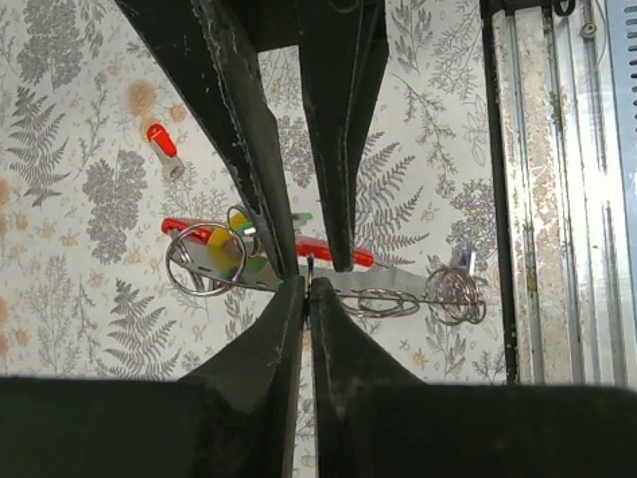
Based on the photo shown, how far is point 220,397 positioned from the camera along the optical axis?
0.04 meters

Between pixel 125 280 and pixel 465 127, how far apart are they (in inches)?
15.39

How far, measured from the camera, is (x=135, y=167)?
578 millimetres

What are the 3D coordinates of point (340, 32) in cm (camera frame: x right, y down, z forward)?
(0.5, -4.6, 11.5)

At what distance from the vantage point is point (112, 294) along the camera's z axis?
58.5 cm

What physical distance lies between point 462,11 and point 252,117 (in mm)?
399

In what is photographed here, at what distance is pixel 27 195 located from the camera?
2.069ft

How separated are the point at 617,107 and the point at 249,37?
1.263 feet

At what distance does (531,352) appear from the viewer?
44.3 cm

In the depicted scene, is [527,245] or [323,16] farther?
[527,245]

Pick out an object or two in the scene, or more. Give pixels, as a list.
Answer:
- keyring (391,307)

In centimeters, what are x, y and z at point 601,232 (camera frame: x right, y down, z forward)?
(23.1, -0.6, 42.7)

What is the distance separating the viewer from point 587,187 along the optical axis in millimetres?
430

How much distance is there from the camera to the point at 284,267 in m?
0.15

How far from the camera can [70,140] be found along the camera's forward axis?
24.01 inches

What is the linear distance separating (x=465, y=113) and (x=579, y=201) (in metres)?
0.12

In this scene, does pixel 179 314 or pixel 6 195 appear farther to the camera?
pixel 6 195

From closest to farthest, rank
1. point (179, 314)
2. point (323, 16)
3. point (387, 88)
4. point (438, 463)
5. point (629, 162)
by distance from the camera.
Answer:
point (438, 463) < point (323, 16) < point (629, 162) < point (387, 88) < point (179, 314)
